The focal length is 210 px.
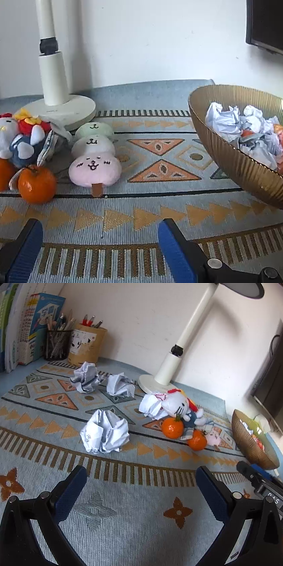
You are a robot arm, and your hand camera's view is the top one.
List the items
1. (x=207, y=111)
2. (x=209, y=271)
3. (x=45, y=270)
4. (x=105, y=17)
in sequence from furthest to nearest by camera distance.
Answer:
1. (x=105, y=17)
2. (x=207, y=111)
3. (x=45, y=270)
4. (x=209, y=271)

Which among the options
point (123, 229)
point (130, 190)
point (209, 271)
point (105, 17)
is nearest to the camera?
point (209, 271)

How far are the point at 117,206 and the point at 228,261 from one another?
0.121 meters

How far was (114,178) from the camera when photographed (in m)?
0.209

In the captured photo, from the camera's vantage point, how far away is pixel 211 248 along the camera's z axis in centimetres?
16.1

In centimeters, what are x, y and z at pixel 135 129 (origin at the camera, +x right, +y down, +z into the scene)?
(-1.0, -2.0, 33.6)

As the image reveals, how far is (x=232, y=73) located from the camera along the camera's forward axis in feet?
1.494

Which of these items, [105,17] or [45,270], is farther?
[105,17]

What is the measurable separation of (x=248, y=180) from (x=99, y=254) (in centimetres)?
14.6

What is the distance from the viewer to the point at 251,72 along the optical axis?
0.458 metres

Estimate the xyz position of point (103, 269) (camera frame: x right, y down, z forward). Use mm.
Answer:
(-26, 100, 138)

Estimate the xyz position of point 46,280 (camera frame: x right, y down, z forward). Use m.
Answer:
(-0.069, 0.108, 0.122)

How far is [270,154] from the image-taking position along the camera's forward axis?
0.181 meters

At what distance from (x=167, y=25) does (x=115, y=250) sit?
42.6 centimetres

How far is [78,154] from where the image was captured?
0.228 meters

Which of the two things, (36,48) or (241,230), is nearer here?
(241,230)

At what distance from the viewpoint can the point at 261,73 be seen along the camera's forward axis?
1.511 feet

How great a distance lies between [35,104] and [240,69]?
18.92 inches

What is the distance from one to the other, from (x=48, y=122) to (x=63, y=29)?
0.830 feet

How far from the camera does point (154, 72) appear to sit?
0.444m

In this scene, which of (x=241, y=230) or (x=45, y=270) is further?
(x=241, y=230)

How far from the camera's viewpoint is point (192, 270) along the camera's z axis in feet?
0.226

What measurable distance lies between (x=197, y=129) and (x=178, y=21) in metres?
0.300
